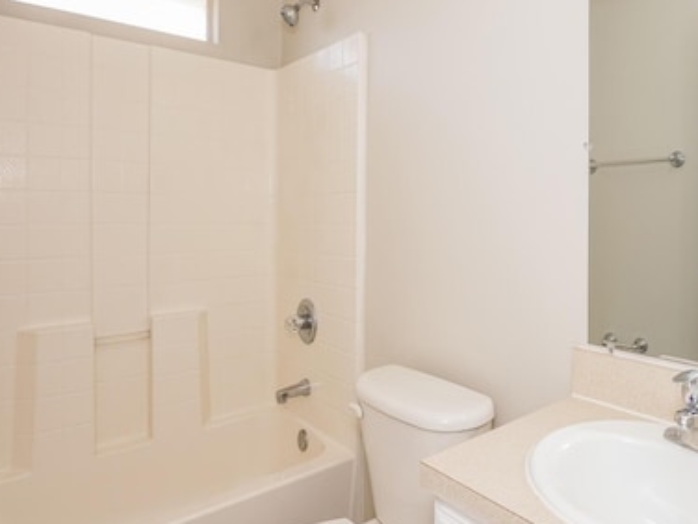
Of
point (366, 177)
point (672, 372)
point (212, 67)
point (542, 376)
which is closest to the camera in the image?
point (672, 372)

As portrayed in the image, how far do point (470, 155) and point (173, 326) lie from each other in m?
1.47

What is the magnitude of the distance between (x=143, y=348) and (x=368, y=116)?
134cm

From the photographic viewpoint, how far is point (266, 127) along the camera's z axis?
241 centimetres

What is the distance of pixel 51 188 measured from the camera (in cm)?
195

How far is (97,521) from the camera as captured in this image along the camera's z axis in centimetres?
204

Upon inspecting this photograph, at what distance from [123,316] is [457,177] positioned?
147cm

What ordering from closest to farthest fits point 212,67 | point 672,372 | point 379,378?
point 672,372, point 379,378, point 212,67

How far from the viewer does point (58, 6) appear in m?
1.99

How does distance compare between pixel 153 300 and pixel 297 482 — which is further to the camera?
pixel 153 300

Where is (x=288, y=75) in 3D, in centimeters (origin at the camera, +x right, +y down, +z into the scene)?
(-28, -89, 230)

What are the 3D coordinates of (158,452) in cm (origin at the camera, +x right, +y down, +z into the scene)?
(-77, 77, 218)

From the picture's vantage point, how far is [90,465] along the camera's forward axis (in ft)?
6.71

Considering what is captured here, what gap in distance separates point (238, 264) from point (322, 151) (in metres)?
0.70

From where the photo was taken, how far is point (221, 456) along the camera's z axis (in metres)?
2.31

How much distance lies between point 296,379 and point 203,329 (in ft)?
1.55

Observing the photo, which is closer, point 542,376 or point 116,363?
point 542,376

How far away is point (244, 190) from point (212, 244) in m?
0.29

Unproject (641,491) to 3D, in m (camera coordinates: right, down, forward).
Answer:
(0.55, 0.43, 0.93)

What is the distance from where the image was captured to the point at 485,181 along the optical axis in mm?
1390

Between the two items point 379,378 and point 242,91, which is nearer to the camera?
point 379,378

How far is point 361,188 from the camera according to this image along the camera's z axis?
1.86m

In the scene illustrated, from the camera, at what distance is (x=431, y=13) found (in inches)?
59.9
